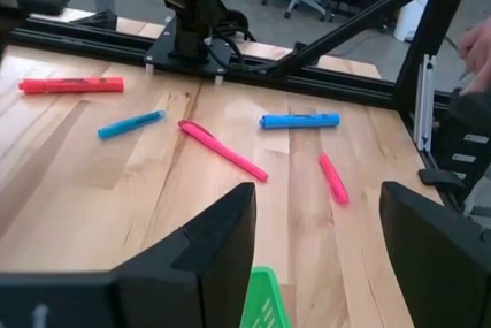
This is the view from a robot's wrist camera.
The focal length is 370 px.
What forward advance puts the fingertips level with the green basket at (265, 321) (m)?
Around 0.106m forward.
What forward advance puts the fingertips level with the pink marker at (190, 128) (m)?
Around 0.348m forward.
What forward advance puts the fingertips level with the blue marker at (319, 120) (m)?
Around 0.420m forward.
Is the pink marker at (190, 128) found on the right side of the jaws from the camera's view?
no
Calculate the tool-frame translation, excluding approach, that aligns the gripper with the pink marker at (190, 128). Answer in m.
Move the gripper 0.134m left and 0.095m down.
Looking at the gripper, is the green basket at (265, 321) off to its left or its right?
My answer: left.
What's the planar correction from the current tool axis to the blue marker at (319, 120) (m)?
Shift 0.035m right and 0.107m down.
